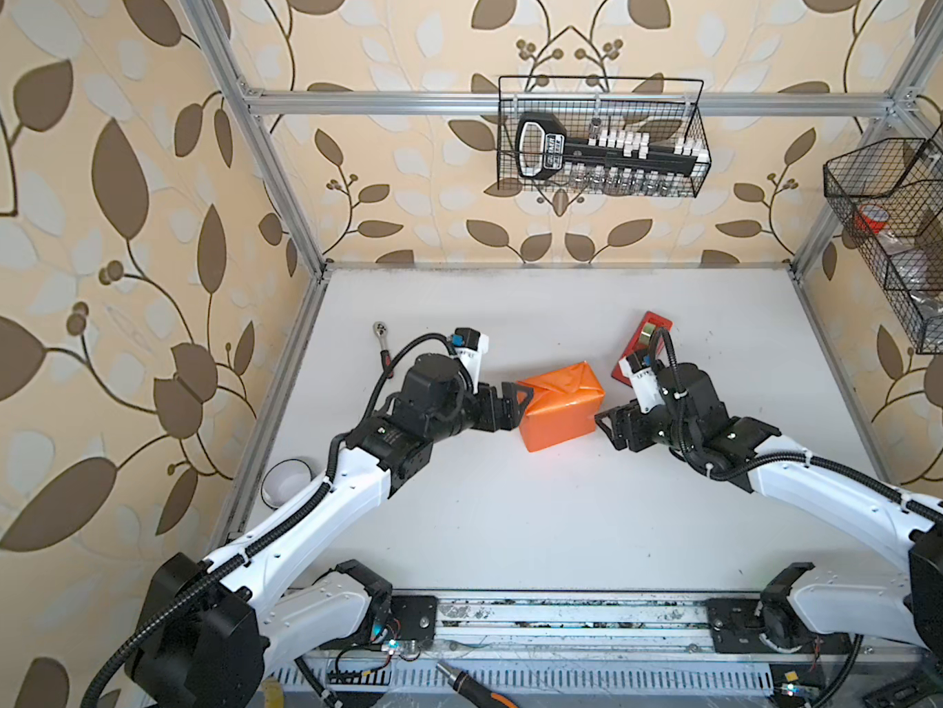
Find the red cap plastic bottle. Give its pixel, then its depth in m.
(913, 263), 0.803 m
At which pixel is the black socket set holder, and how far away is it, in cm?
(542, 146), 85.2 cm
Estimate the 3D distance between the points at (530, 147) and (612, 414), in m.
0.472
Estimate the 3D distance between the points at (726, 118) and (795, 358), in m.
0.509
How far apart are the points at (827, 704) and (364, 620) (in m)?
0.636
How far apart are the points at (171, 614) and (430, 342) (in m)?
0.429
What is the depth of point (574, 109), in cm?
92.2
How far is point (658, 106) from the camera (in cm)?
92.0
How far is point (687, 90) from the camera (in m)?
0.919
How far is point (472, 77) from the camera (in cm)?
90.9
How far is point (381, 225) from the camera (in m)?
1.178
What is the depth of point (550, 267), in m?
1.262
